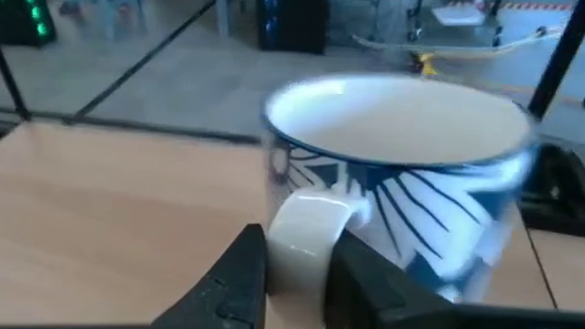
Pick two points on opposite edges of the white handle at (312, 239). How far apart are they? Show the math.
Real size ≈ 3.3 cm
Edge pixels: (285, 319), (330, 190)
Size in pixels = sqrt((330 - 285)^2 + (319 - 190)^2) = 137 px
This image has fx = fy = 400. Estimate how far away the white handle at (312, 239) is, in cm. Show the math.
Distance from the camera = focal length * real size / size in pixels = 400 * 3.3 / 137 = 9.6 cm
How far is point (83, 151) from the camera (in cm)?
33.6
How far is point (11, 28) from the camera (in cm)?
303.9
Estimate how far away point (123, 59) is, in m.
2.807
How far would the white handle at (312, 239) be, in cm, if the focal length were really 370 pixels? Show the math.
Distance from the camera = focal length * real size / size in pixels = 370 * 3.3 / 137 = 8.9 cm
